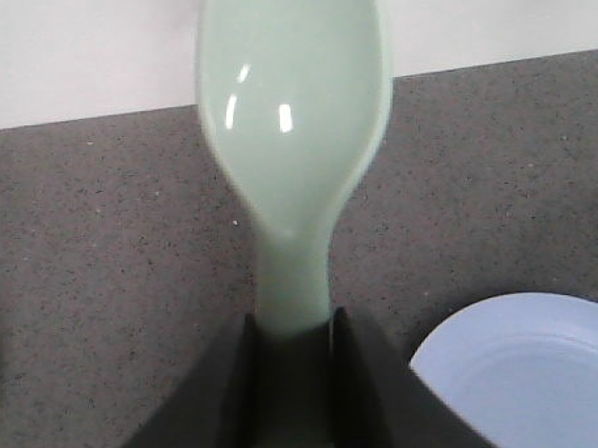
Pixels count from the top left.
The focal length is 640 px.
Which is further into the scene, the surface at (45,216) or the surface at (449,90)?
the surface at (449,90)
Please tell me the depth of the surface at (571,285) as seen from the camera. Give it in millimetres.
507 millimetres
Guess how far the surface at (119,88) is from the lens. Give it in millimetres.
594 millimetres
